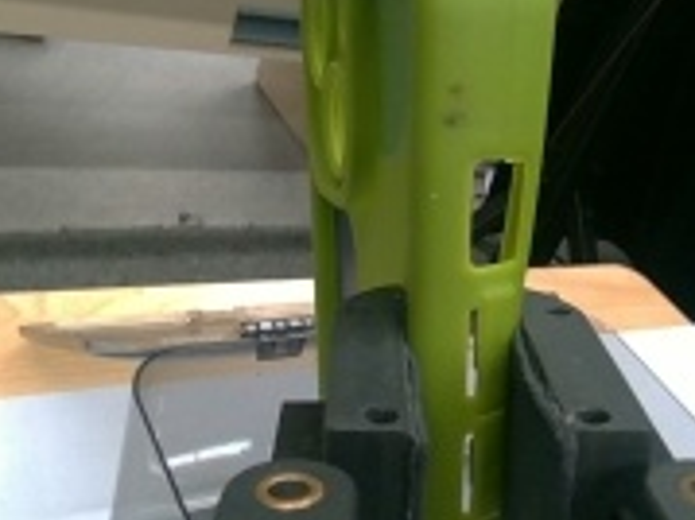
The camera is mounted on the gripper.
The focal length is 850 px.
* **d(the surface at column 25, row 188, the surface at column 665, row 487):** 5.5 feet
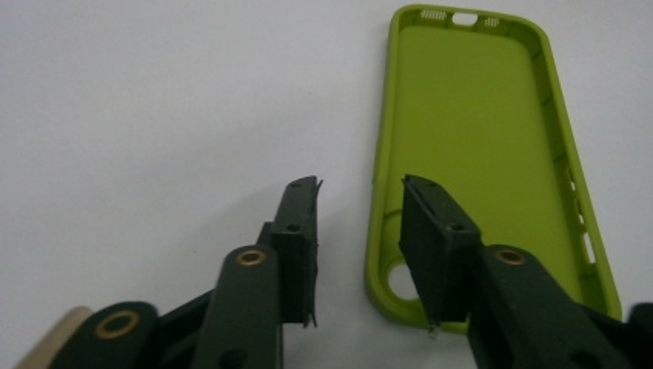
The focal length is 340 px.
* **d(the surface at column 609, row 57, the surface at column 48, row 106):** 0.9 feet
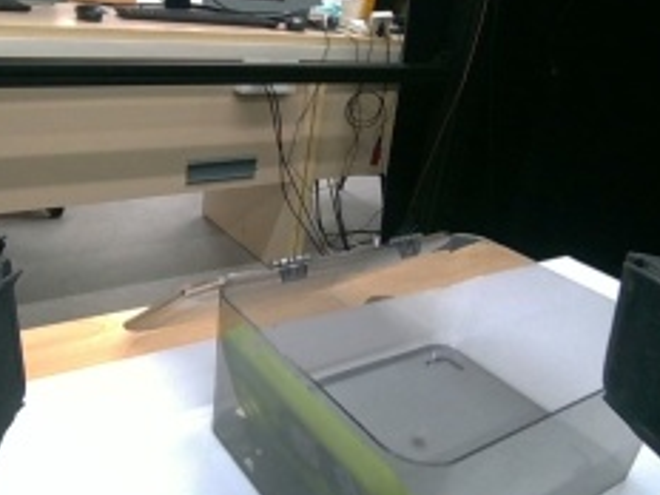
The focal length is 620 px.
* **d(the surface at column 345, row 385, the surface at column 288, row 462):** 0.5 feet
